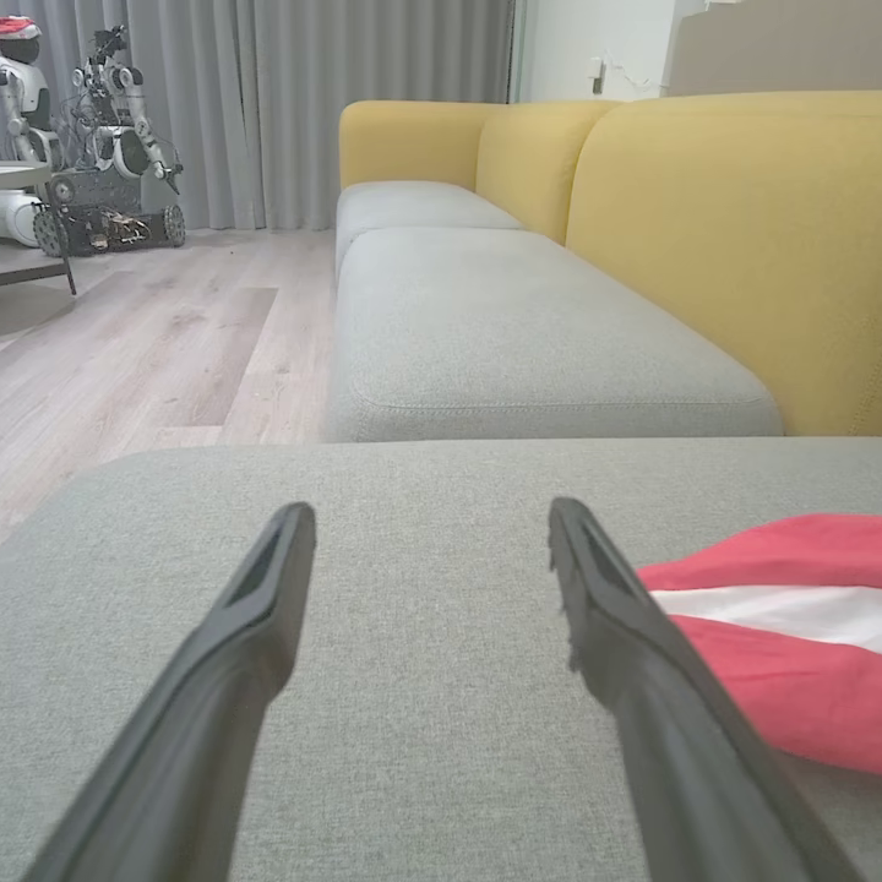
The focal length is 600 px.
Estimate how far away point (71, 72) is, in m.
3.024
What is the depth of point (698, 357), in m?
0.786
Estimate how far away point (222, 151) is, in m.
3.340
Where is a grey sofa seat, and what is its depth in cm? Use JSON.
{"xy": [501, 344], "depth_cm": 76.5}
